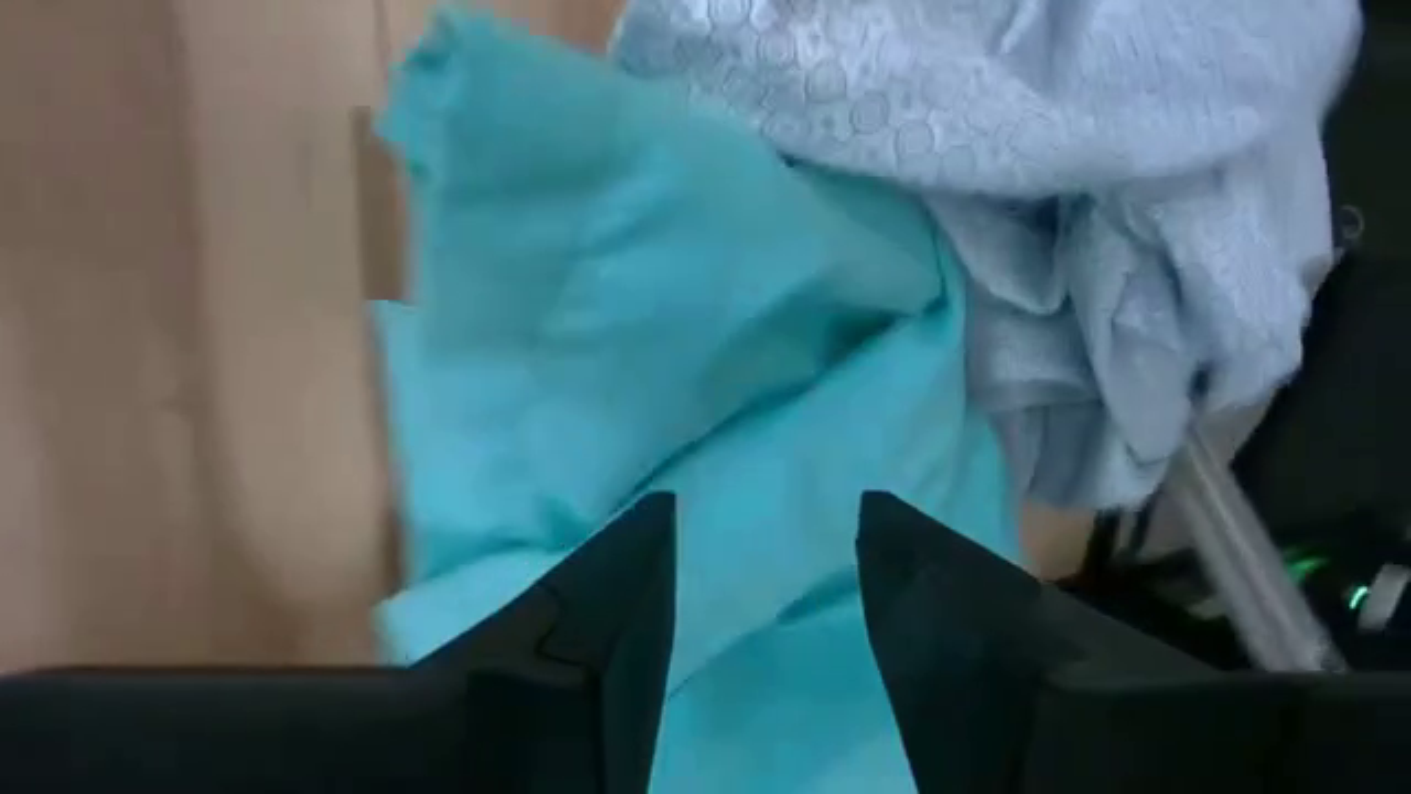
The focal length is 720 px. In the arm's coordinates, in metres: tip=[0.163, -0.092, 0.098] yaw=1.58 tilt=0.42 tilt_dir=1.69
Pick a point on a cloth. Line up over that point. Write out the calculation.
Cloth: at (1094, 124)
Where the gripper would land: (660, 426)
Offset right in the picture: about 0.093 m
Offset up in the picture: about 0.062 m
Picture right, in the arm's axes = (cos(yaw), sin(yaw)) = (cos(1.58), sin(1.58)) = (-0.009, 1.000)
Picture up, in the arm's axes = (-sin(yaw), cos(yaw)) = (-1.000, -0.009)
Move = offset right * picture right + offset up * picture up = 0.093 * (-0.009, 1.000) + 0.062 * (-1.000, -0.009) = (-0.063, 0.092) m
Target = tip + move = (0.163, -0.092) + (-0.063, 0.092) = (0.100, 0.000) m
Distance to move = sqrt((-0.063)^2 + 0.092^2) = 0.112 m
Lined up already (within 0.02 m)? 0.112 >= 0.02, so no
